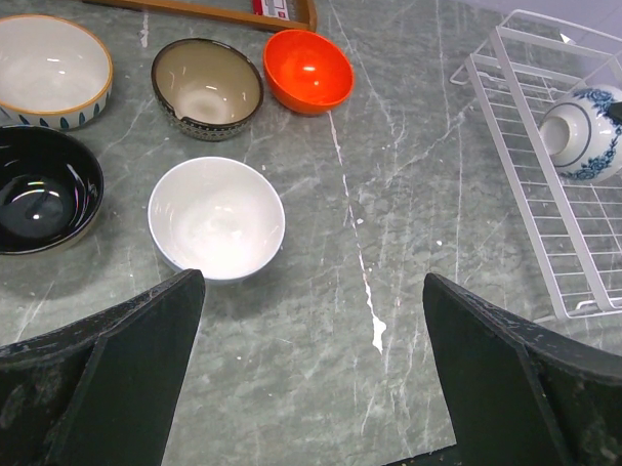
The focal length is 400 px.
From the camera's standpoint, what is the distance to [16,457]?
62 mm

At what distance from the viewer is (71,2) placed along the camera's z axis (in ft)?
1.49

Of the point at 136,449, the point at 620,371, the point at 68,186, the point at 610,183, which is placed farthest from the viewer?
the point at 610,183

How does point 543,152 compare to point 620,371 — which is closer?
point 620,371

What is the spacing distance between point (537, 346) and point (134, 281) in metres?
0.35

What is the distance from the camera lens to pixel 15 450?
6.2cm

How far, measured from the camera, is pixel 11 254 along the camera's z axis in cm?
28.9

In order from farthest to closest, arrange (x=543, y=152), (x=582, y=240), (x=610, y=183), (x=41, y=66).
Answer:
(x=610, y=183), (x=543, y=152), (x=582, y=240), (x=41, y=66)

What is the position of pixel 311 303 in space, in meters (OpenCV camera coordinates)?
(0.000, 0.073, 0.417)

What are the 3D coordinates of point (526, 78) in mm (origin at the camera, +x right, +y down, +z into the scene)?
(396, -285, 725)

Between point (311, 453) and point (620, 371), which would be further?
point (311, 453)

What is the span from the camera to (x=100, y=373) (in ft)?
0.26

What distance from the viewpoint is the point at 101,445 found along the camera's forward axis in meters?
0.08

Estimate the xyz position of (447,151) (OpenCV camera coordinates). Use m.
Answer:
(0.197, -0.119, 0.576)

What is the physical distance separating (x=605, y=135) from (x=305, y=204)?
347 mm

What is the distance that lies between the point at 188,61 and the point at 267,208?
189mm

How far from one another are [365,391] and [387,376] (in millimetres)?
31

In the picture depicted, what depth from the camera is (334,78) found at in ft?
1.65

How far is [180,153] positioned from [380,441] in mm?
359

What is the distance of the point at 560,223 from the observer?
602mm

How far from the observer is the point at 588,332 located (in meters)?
0.54

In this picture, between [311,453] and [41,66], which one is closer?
[311,453]
